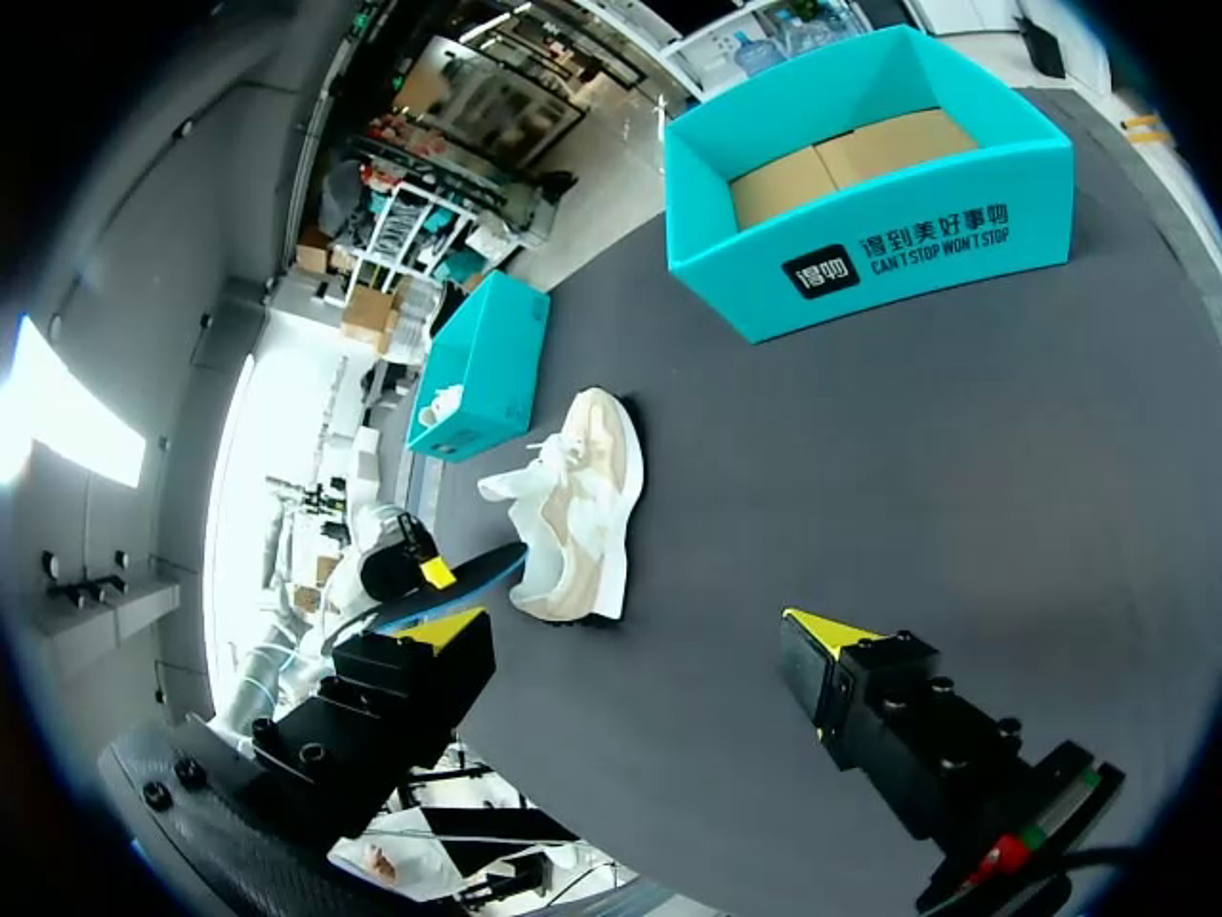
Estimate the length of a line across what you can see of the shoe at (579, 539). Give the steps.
Actual span: about 21.3 cm
Edge pixels: (550, 436), (602, 616)
Span in the image = sqrt((602 - 550)^2 + (616 - 436)^2) = 187 px
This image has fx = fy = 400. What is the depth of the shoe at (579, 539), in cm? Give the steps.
Depth = focal length * actual span / span in the image = 400 * 21.3 / 187 = 45.6 cm
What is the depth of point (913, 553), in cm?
25.2
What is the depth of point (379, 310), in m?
2.268
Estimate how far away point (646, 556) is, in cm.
44.2
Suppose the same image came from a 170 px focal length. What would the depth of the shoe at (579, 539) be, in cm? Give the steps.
Depth = focal length * actual span / span in the image = 170 * 21.3 / 187 = 19.4 cm
